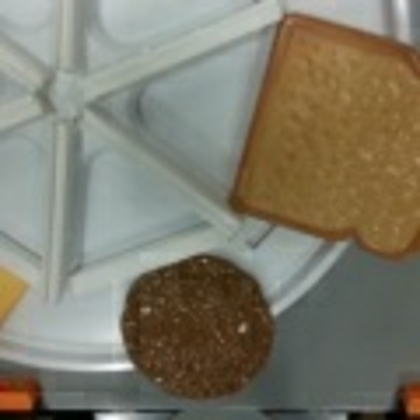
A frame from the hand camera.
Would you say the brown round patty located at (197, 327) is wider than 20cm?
Nope
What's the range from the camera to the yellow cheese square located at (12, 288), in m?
0.249m
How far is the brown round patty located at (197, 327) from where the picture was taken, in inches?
10.0in
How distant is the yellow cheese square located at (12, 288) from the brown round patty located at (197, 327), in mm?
88mm
